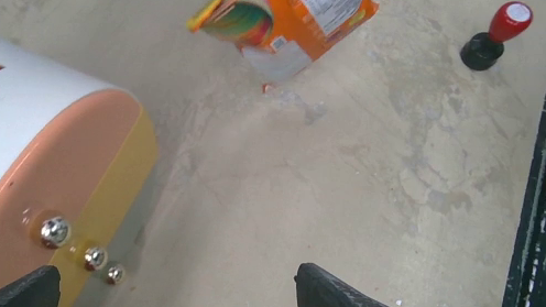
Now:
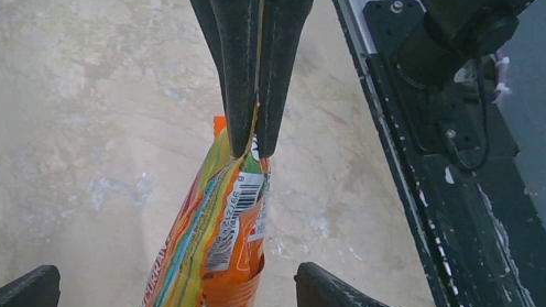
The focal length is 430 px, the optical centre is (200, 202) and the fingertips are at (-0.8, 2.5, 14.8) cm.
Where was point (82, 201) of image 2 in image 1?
[270, 101]
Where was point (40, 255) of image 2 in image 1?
[226, 121]
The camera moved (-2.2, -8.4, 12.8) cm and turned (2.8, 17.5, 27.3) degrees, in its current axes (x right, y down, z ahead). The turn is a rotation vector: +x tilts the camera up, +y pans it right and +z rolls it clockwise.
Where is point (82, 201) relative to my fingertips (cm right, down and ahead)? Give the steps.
Match in image 1: (270, 101)
Lens distortion: small
Without the rotation = (270, 101) rotated by (-2.8, -17.5, -27.3) degrees = (93, 131)
Parallax in y = 131 - 201 = -70 px
Pixels from centre = 131 - 202 = -71 px
Depth = (focal length * move down - pixels from centre * move ahead) / parallax = (430 * (-8.4) - (-71) * 12.8) / (-70) = (-3612 - (-908.8)) / (-70) = -2703.2 / (-70) = 38.6 cm
Right of the camera = (x - centre x) * depth / focal length = (82 - 200) * 38.6 / 430 = -10.6 cm
Down from the camera = (y - centre y) * depth / focal length = (201 - 202) * 38.6 / 430 = -0.1 cm
Offset = (right, down, depth) - fingertips = (-10.6, -0.1, 38.6) - (-0.8, 2.5, 14.8) = (-9.8, -2.6, 23.8) cm
Between the fingers? no
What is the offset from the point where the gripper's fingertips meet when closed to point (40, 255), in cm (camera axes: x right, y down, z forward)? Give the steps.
Match in image 1: (226, 121)
Lens distortion: small
Without the rotation = (226, 121) rotated by (-2.8, -17.5, -27.3) degrees = (61, 168)
Parallax in y = 168 - 255 = -87 px
Pixels from centre = 168 - 202 = -34 px
Depth = (focal length * move down - pixels from centre * move ahead) / parallax = (430 * (-8.4) - (-34) * 12.8) / (-87) = (-3612 - (-435.2)) / (-87) = -3176.8 / (-87) = 36.5 cm
Right of the camera = (x - centre x) * depth / focal length = (40 - 200) * 36.5 / 430 = -13.6 cm
Down from the camera = (y - centre y) * depth / focal length = (255 - 202) * 36.5 / 430 = 4.5 cm
Offset = (right, down, depth) - fingertips = (-13.6, 4.5, 36.5) - (-0.8, 2.5, 14.8) = (-12.8, 2.0, 21.7) cm
Between the fingers? no
